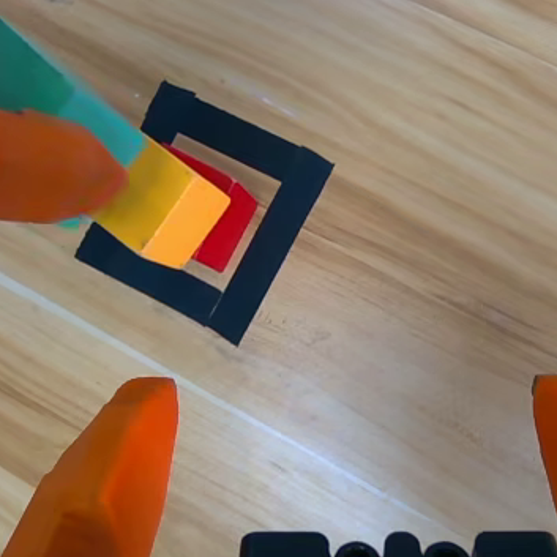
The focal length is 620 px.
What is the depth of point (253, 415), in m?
0.310
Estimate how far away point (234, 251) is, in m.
0.312
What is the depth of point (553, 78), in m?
0.290
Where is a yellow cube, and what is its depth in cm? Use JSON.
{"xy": [168, 209], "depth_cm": 23.3}
